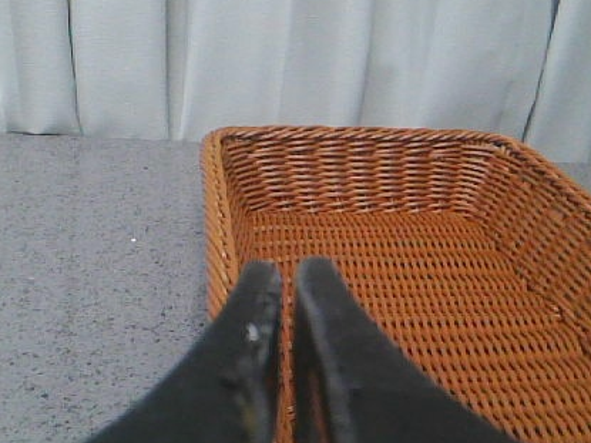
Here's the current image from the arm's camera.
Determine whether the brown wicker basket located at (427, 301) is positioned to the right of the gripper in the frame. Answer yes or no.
Yes

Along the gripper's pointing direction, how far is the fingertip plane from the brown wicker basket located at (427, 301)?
Counting only the direction the gripper points, the brown wicker basket located at (427, 301) is ahead of the jaw tips by 10.1 in.

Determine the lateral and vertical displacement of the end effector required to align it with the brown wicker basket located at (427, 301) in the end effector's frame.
In the gripper frame, pointing the fingers straight at the brown wicker basket located at (427, 301) calls for a shift of 3.4 in right and 6.3 in down.

